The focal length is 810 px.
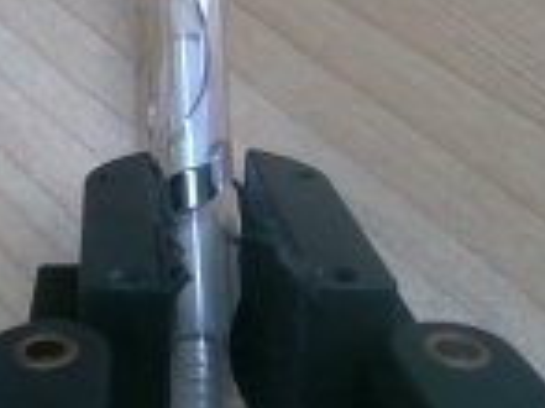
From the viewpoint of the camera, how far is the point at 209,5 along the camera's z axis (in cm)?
10.1

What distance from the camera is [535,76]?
0.133 meters

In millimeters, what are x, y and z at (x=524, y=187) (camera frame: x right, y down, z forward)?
(36, -3, 125)

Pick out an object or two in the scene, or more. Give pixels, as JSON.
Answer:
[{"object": "clear plastic pen", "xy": [183, 9]}]

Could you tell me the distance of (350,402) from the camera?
75 millimetres

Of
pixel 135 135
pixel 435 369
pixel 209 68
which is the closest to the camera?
pixel 435 369

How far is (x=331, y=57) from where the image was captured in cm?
13.1

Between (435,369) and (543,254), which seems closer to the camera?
(435,369)

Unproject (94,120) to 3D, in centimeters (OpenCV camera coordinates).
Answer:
(-2.8, -1.3, 12.1)

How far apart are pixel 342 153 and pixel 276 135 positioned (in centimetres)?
1.0

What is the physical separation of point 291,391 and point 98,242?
0.023 meters

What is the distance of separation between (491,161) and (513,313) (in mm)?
23

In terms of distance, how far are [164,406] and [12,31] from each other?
77 mm

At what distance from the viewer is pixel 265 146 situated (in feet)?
0.404

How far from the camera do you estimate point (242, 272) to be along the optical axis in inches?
3.46

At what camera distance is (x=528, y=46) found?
0.444 feet

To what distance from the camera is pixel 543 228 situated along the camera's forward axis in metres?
0.123

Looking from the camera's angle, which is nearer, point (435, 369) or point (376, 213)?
point (435, 369)
